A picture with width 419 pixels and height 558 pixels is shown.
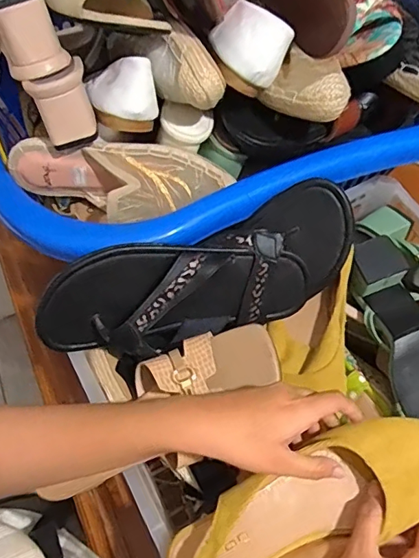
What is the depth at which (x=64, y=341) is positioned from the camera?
46.4cm

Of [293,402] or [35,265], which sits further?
[35,265]

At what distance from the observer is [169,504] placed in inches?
21.25

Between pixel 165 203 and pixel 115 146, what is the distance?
77 millimetres

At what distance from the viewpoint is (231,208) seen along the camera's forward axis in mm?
491

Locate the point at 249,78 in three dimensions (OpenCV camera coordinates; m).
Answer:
(0.037, -0.186, 0.456)

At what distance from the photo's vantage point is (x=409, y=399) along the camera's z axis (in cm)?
46.6

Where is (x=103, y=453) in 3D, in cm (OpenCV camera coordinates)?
(-7.8, 12.8, 35.4)

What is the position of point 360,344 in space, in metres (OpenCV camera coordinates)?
(0.183, 0.080, 0.595)

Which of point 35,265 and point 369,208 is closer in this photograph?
point 369,208

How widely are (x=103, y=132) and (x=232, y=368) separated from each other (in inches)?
10.59

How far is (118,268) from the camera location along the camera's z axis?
0.450 metres

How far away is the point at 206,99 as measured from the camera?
45.5 centimetres

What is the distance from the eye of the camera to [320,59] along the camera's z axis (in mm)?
476

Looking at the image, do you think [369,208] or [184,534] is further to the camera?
[369,208]

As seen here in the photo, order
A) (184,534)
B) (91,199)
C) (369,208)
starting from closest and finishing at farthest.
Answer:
1. (184,534)
2. (91,199)
3. (369,208)

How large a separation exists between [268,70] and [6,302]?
1.206 m

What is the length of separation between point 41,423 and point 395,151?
0.448 metres

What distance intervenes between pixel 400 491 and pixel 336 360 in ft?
0.504

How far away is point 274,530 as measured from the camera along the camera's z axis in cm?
38.7

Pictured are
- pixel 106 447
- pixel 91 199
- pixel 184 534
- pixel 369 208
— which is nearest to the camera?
pixel 106 447

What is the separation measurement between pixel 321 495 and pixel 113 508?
0.259 metres

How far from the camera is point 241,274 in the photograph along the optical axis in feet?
1.571
